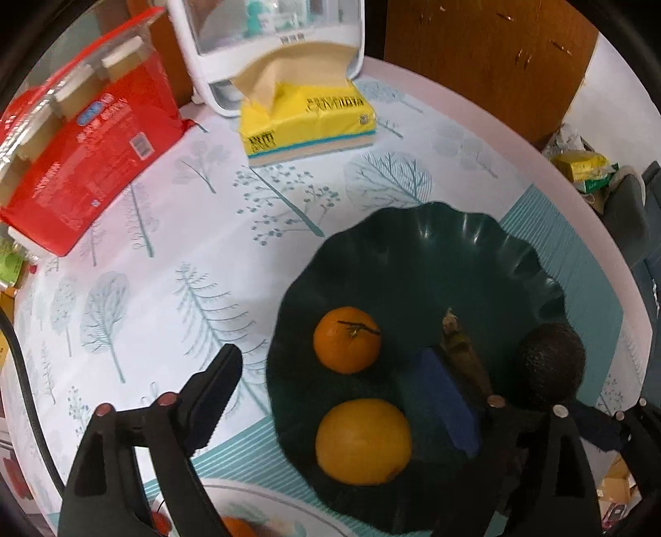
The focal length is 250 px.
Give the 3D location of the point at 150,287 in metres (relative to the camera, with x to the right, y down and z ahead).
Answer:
(-0.165, 0.007, 0.193)

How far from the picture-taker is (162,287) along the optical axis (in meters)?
0.192

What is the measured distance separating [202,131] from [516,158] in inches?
17.35

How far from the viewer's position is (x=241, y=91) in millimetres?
185

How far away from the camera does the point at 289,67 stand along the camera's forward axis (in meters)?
0.174

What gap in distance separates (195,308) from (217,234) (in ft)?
0.228

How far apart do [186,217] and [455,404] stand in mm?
261

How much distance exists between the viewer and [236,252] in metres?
0.202

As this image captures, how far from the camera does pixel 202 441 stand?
0.066 m

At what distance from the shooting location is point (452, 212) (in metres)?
0.179

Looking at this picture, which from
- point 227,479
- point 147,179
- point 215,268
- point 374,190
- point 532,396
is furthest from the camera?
point 147,179

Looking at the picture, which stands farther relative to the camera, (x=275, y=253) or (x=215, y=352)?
(x=275, y=253)

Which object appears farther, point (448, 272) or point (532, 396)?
point (448, 272)

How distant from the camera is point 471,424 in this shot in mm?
62

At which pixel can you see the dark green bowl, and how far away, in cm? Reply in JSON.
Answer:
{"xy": [434, 248], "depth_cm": 18.2}

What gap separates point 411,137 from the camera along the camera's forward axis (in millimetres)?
256

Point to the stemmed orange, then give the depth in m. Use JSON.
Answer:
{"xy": [347, 340], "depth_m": 0.135}

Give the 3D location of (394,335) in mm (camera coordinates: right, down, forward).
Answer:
(44, 38, 165)

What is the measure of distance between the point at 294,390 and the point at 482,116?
1.466ft
